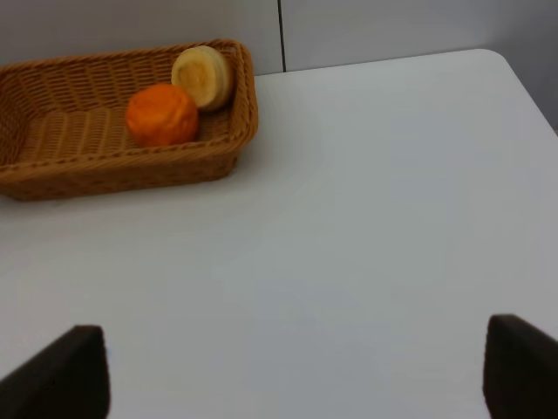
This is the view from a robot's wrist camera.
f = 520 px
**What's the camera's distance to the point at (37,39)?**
About 61.3 centimetres.

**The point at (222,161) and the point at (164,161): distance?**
About 6.0 centimetres.

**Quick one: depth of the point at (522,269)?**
About 44.2 centimetres.

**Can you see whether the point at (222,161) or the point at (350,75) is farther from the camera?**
The point at (350,75).

